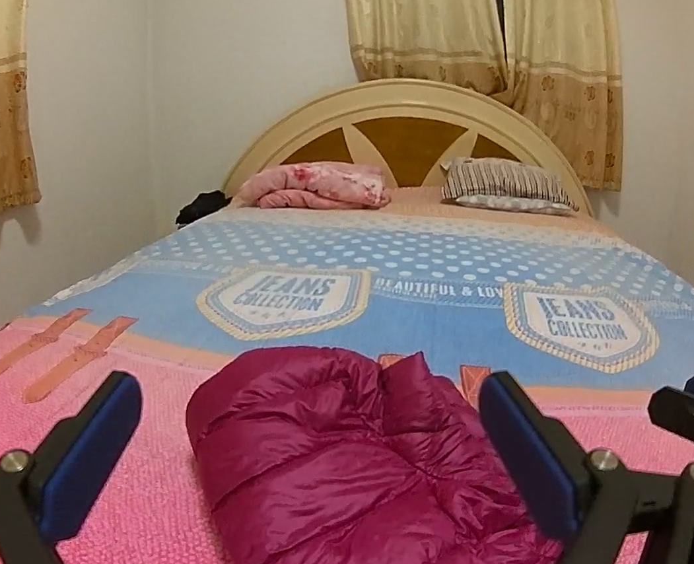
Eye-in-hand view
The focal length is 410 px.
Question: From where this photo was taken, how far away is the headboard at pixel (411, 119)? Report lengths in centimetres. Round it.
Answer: Somewhere near 185 centimetres.

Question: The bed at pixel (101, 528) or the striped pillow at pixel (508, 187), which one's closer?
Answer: The bed is closest.

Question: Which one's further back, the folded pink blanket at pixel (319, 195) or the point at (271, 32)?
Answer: Probably the point at (271, 32).

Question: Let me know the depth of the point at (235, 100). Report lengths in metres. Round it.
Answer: Depth: 2.00 metres.

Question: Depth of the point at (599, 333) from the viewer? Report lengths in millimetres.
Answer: The depth is 617 millimetres.

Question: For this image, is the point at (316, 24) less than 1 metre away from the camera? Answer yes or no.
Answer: no

